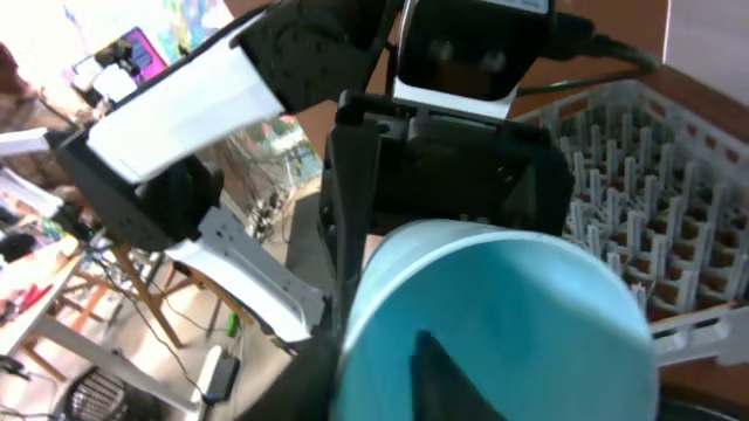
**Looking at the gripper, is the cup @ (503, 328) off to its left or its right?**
right

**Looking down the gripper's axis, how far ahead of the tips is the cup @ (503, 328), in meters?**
0.033 m

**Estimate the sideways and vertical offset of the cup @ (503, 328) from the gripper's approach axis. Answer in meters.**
right 0.047 m, down 0.023 m

